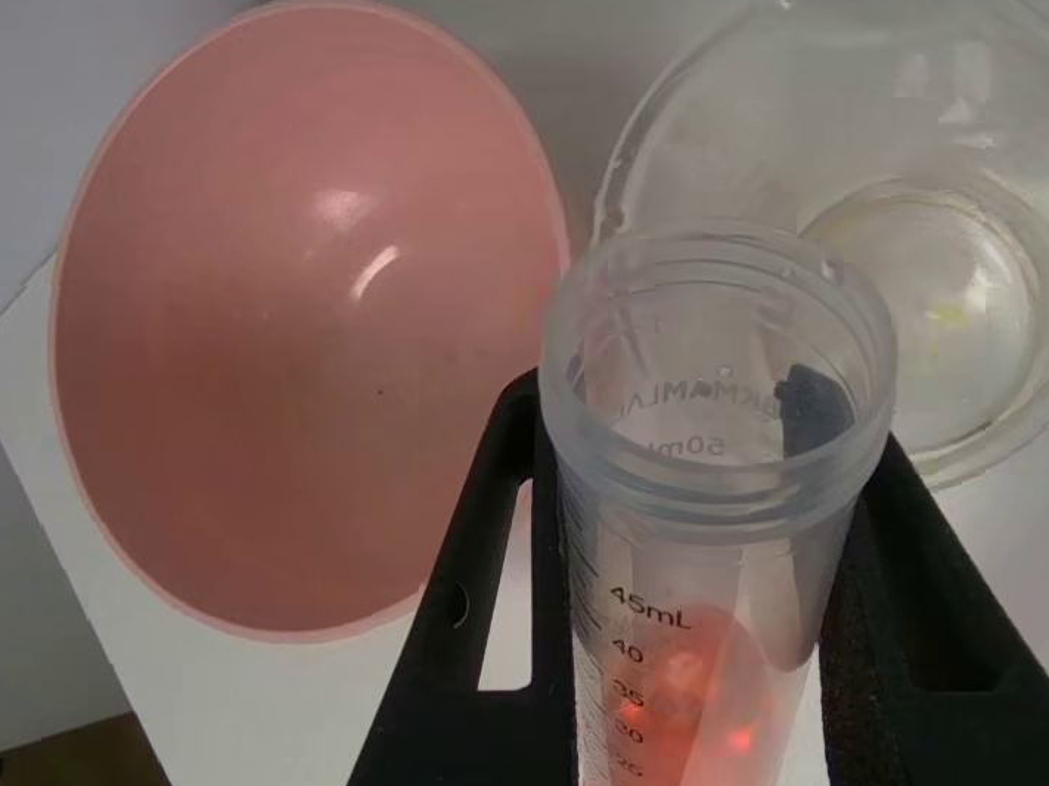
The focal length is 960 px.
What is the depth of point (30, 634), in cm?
61.7
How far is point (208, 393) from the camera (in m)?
0.280
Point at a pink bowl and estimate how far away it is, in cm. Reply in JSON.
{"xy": [316, 257], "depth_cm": 29.4}
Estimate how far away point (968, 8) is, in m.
0.240
